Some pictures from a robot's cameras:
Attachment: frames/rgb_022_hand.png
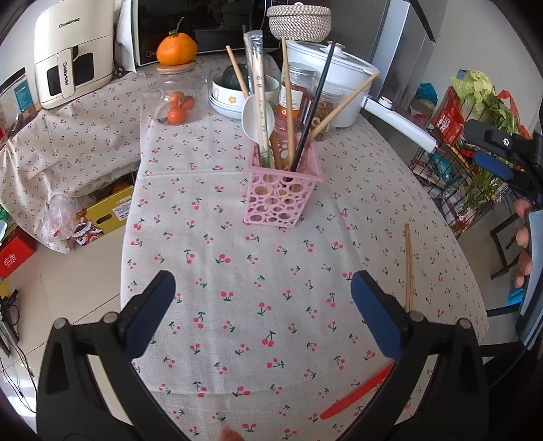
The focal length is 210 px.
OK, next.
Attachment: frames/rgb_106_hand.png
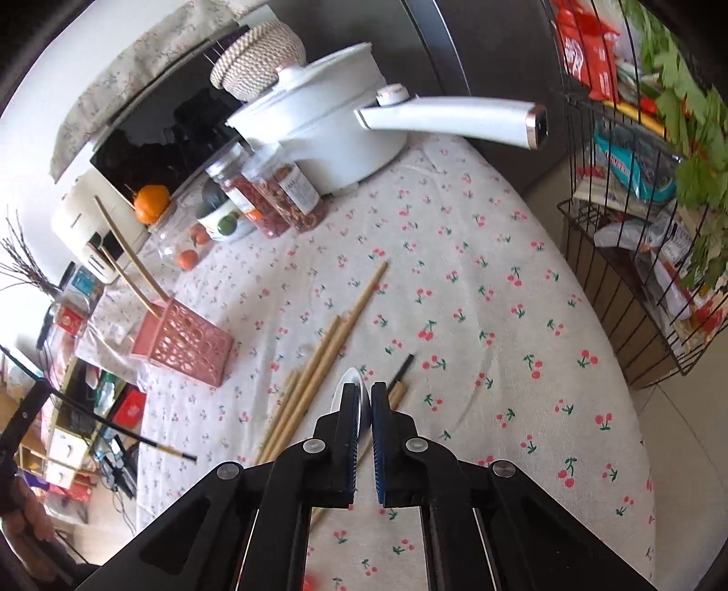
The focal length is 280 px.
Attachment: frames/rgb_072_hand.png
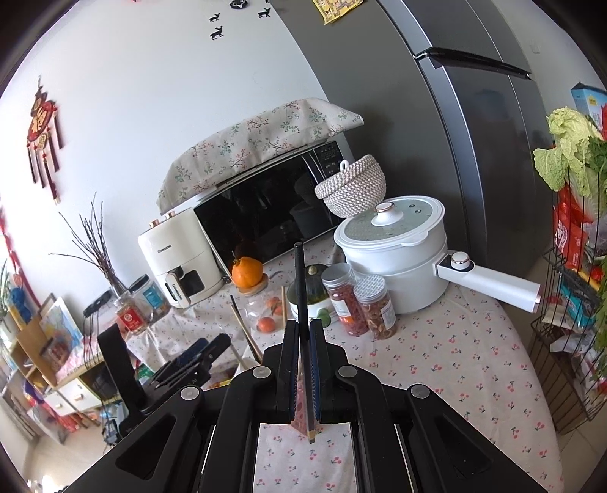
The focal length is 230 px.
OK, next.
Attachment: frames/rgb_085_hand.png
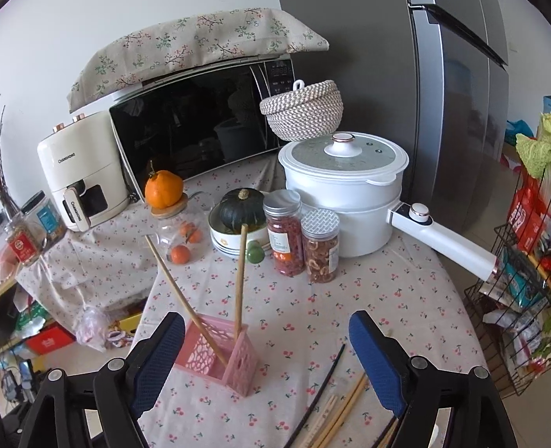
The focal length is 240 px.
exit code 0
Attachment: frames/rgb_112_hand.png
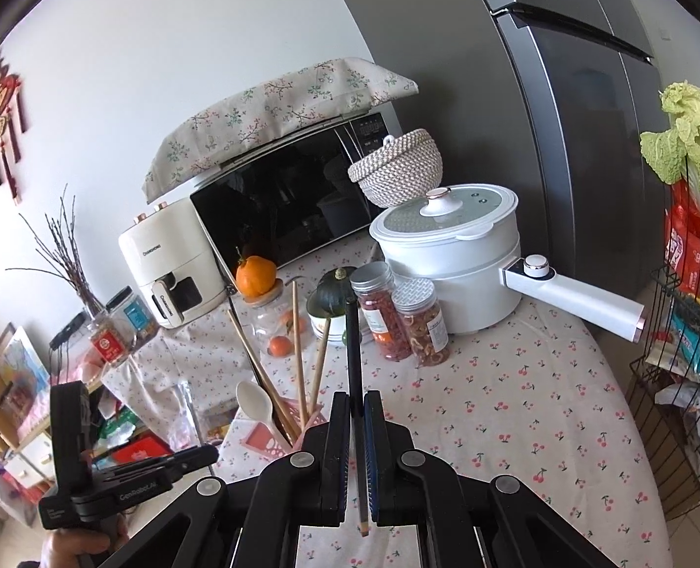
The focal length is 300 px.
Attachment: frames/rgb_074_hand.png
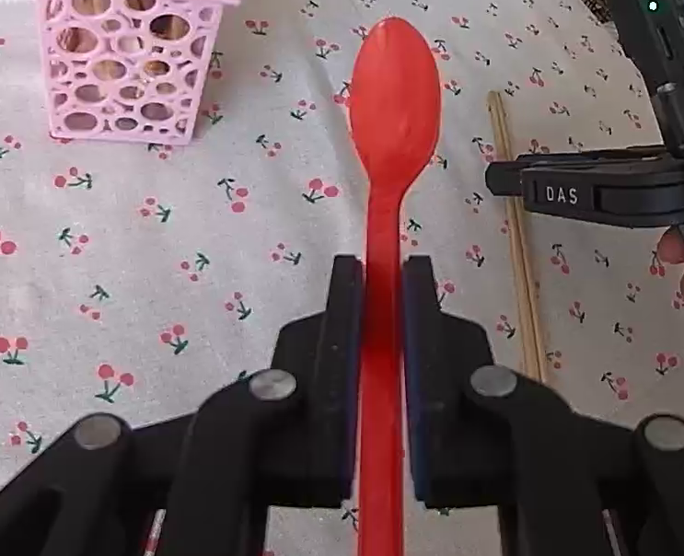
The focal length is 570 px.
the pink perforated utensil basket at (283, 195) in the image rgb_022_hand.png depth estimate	0.226 metres
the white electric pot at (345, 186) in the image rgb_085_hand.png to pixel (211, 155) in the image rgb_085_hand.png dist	0.357 metres
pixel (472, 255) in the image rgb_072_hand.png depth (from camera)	0.536 metres
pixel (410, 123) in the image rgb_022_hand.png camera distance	0.361 metres
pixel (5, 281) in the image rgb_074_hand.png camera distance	0.202 metres
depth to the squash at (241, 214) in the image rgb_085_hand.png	0.446 metres
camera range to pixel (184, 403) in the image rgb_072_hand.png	0.057 metres
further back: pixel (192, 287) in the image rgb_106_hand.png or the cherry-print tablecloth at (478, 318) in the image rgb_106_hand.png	pixel (192, 287) in the image rgb_106_hand.png
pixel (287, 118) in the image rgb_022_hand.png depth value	0.223 metres
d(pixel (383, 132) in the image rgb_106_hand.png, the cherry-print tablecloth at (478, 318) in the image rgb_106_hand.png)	0.271 metres
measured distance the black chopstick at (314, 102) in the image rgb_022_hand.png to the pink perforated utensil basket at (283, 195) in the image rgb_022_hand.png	0.108 metres
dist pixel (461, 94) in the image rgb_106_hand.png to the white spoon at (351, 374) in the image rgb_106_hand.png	0.500 metres
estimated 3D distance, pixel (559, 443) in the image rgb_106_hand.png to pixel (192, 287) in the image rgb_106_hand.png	0.544 metres
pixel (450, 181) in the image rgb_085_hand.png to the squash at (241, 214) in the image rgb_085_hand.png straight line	0.566 metres
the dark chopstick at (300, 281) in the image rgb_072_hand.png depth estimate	0.124 metres
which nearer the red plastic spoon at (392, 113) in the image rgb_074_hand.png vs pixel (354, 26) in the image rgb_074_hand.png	the red plastic spoon at (392, 113) in the image rgb_074_hand.png
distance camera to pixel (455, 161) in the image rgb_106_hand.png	0.306 metres
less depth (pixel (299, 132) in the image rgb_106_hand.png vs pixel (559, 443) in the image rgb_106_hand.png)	pixel (559, 443) in the image rgb_106_hand.png
